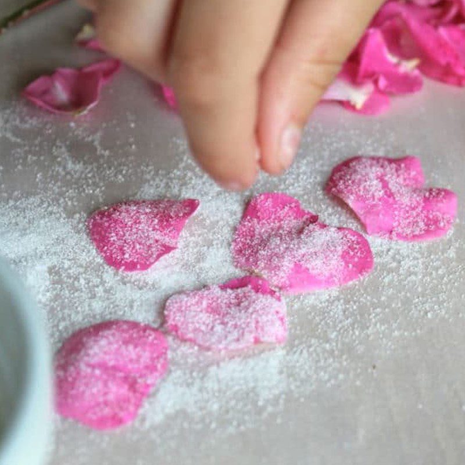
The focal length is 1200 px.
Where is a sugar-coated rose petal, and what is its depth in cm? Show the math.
Location: (297, 246)
Edges: (237, 228), (369, 269)
Apparent size = √((369 - 237)² + (269 - 228)²) = 138 px
Actual size ≈ 2.6 cm
Distance from the camera = focal length × actual size / apparent size = 1200 × 2.6 / 138 = 22.6 cm
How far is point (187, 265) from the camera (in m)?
0.225
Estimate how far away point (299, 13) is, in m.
0.194
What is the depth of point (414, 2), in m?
0.270
